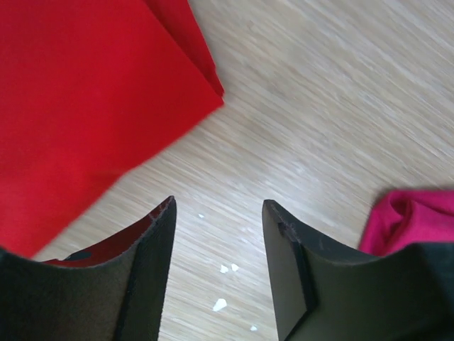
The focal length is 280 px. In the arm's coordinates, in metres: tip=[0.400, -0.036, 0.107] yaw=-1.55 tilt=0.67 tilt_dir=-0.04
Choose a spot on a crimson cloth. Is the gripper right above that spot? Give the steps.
Crimson cloth: at (106, 79)
Spot straight below the gripper: (216, 170)
Error right in the picture ≈ -0.083 m
Error up in the picture ≈ 0.073 m
Picture right, in the arm's axes = (cos(yaw), sin(yaw)) = (cos(-1.55), sin(-1.55)) = (0.021, -1.000)
Picture up, in the arm's axes = (-sin(yaw), cos(yaw)) = (1.000, 0.021)
Move = error right × picture right + error up × picture up = -0.083 × (0.021, -1.000) + 0.073 × (1.000, 0.021) = (0.071, 0.085) m
Goal = tip + move = (0.400, -0.036) + (0.071, 0.085) = (0.471, 0.049) m
Length of the move = √(0.071² + 0.085²) = 0.111 m
Lined up (within 0.02 m)? 0.111 ≥ 0.02, so no
